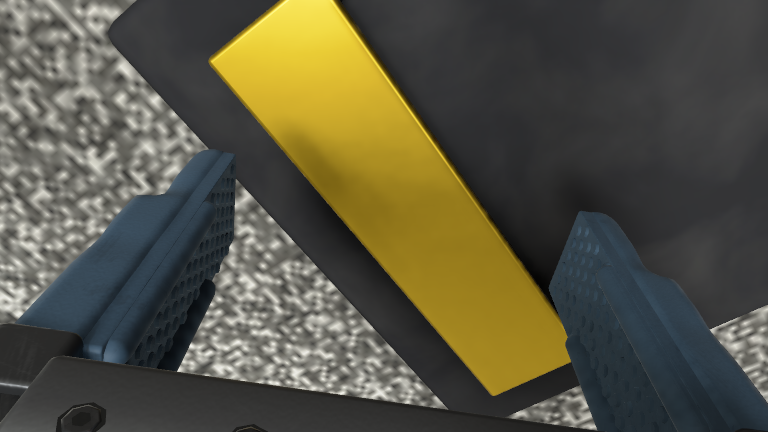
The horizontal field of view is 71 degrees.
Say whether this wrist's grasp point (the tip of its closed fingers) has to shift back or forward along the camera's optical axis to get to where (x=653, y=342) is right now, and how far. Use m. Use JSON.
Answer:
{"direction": "back", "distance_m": 0.050}

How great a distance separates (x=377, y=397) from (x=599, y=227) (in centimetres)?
30.4

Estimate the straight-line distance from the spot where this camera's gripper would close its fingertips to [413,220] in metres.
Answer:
0.061

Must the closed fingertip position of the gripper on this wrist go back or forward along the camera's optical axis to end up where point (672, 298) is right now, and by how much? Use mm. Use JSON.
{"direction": "back", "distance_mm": 38}

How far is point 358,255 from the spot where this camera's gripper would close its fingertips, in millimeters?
85

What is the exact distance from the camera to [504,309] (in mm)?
235

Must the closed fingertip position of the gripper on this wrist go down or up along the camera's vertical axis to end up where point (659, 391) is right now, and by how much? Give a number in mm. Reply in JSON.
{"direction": "down", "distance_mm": 29}

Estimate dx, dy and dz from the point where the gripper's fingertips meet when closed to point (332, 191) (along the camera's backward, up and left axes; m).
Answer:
(-0.056, 0.012, 0.025)

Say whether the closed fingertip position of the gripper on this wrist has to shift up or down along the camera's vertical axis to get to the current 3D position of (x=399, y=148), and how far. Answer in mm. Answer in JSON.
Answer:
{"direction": "up", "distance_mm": 28}

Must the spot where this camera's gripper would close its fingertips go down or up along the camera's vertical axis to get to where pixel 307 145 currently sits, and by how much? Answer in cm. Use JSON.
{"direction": "up", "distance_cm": 2.9}

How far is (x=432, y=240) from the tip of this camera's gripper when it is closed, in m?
0.068

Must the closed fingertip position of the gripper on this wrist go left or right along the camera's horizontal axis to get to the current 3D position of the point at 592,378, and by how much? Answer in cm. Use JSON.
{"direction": "right", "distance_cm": 4.3}

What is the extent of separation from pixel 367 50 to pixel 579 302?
0.349 feet

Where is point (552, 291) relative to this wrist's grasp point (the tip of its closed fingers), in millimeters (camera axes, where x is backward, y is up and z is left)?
(-4, -20, -44)

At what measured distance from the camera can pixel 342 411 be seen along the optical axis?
6.4cm

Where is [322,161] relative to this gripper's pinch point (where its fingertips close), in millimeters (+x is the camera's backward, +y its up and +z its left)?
(-50, 23, 29)

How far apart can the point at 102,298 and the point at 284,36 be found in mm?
121

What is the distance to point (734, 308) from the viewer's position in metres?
0.244

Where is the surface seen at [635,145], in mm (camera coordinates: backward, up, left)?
(-207, 27, -97)

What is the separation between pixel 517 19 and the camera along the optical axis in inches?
7.30
